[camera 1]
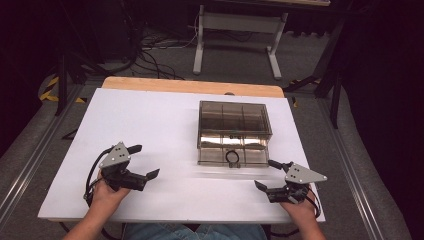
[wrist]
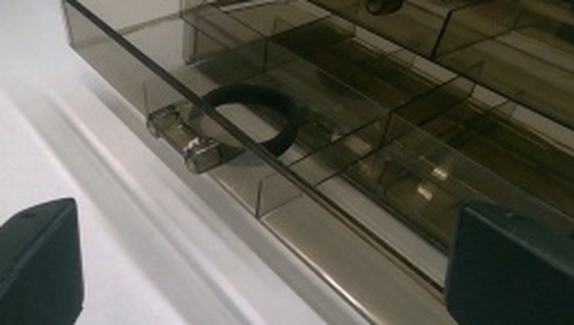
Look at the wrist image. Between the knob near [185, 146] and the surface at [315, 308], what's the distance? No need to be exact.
~0.08 m

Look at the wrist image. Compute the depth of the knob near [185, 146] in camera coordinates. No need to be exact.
~0.17 m

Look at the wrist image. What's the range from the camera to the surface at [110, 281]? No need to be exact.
~0.17 m

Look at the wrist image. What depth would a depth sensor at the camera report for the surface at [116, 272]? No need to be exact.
~0.17 m

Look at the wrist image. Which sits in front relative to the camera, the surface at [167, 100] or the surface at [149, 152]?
the surface at [167, 100]

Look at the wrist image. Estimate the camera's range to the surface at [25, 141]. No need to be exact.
~0.22 m

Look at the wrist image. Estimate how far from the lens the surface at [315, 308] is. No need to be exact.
~0.18 m

